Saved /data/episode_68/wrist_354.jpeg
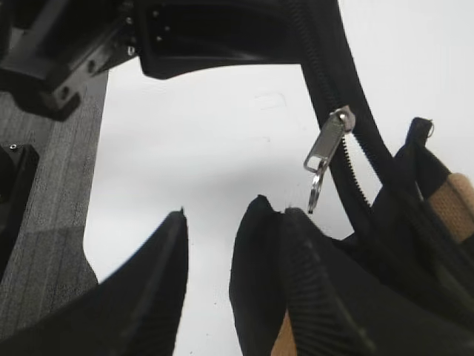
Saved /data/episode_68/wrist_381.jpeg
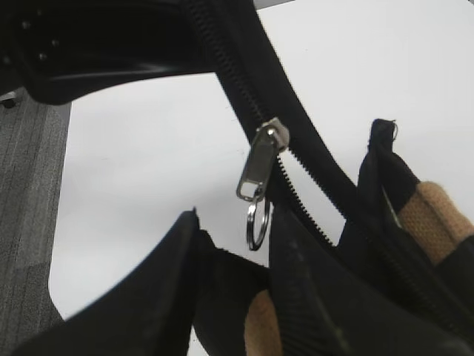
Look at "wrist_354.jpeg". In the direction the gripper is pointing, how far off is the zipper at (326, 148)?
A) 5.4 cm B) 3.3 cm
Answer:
B
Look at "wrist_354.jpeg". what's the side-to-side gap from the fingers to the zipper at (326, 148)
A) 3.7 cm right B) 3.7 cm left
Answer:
A
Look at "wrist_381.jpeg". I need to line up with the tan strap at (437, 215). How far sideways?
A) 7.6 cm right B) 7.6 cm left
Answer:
A
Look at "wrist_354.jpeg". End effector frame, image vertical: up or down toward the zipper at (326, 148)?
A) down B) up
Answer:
B
